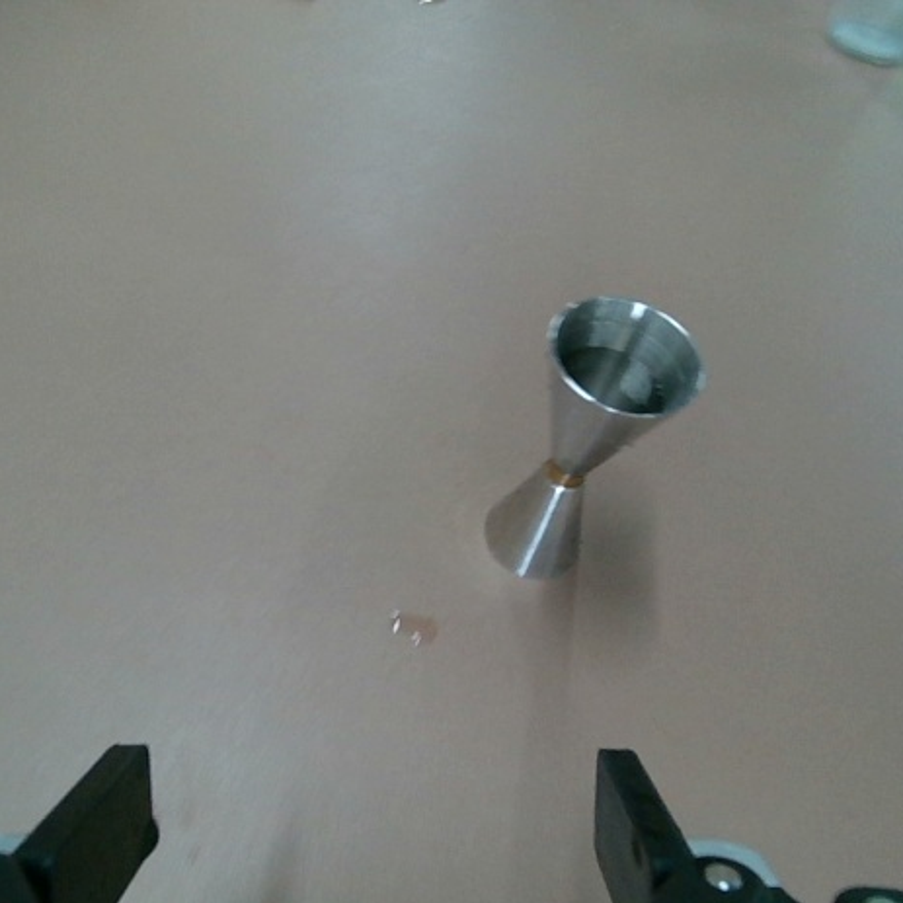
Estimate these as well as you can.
### The jigger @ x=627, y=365, relative to the gripper: left side or right side?
Right.

### How much approach distance remains between the fingertips and the jigger?
9.7 centimetres.

